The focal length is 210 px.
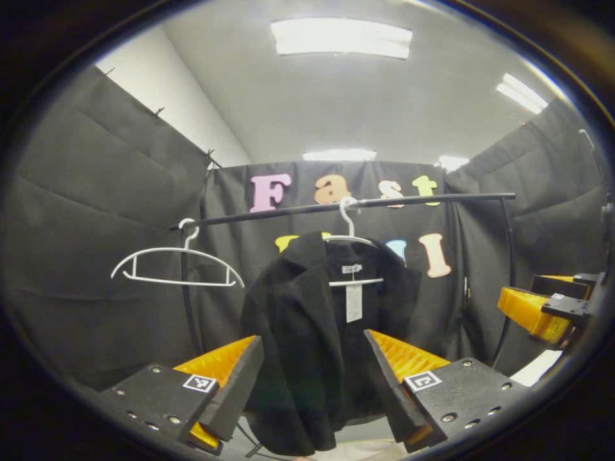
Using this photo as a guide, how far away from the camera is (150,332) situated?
2.205ft

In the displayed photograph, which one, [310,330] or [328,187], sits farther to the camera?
[328,187]

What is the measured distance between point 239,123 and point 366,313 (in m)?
2.920

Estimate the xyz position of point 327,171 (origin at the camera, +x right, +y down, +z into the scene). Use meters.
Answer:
(0.142, -0.488, 1.441)

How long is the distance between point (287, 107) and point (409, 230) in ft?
7.454

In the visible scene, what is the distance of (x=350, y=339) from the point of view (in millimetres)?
394

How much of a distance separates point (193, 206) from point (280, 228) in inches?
25.08

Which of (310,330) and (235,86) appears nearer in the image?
(310,330)

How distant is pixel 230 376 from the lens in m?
0.083

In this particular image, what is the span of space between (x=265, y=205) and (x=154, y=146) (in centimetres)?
88.6

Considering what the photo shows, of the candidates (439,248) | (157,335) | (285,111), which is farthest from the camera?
(285,111)

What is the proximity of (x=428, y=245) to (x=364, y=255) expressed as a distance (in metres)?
0.770

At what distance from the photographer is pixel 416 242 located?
3.407 ft

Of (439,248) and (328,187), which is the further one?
(328,187)

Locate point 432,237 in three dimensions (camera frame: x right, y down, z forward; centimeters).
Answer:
(72.0, 4.6, 102.3)

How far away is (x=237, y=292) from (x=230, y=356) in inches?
43.18

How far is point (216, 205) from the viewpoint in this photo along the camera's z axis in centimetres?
136.6

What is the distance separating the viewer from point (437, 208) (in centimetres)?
108.7

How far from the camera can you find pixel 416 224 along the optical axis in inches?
42.70

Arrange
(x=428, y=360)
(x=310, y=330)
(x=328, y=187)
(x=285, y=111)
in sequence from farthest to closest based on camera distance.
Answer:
(x=285, y=111), (x=328, y=187), (x=310, y=330), (x=428, y=360)

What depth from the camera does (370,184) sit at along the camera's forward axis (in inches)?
52.41

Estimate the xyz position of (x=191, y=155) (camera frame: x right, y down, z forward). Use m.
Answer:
(-0.860, -0.632, 1.258)

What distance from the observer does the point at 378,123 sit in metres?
2.349
